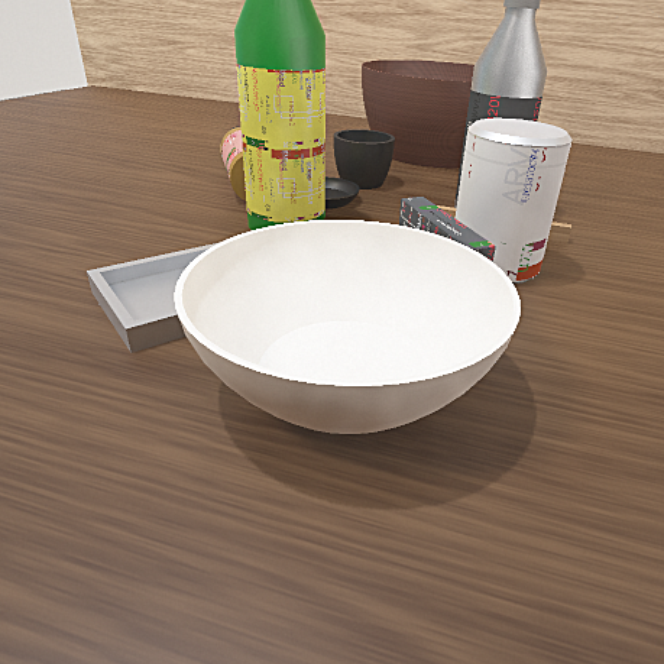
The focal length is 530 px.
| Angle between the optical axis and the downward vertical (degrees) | 57° |
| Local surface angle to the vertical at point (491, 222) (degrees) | 0° |
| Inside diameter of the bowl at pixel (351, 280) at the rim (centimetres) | 16.0 centimeters |
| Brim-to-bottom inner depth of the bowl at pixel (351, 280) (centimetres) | 5.4 centimeters |
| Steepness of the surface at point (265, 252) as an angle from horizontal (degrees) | 71° |
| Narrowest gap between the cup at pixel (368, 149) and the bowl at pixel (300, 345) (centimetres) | 24.9 centimeters |
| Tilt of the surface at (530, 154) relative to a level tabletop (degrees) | 89° |
